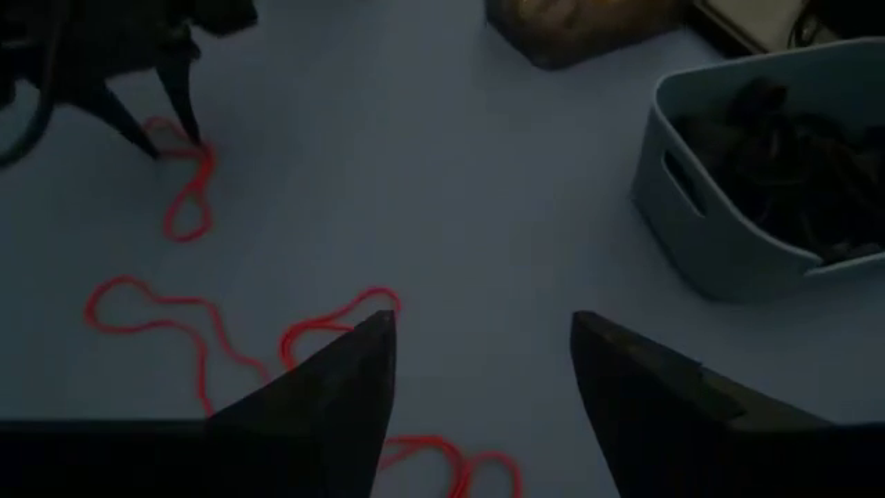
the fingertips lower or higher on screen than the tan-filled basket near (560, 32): lower
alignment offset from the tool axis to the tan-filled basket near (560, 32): 9.0 cm to the right, then 9.8 cm up
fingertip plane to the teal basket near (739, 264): 13.0 cm
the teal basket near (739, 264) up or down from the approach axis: down
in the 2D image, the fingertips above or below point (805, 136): below
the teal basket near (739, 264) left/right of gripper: right
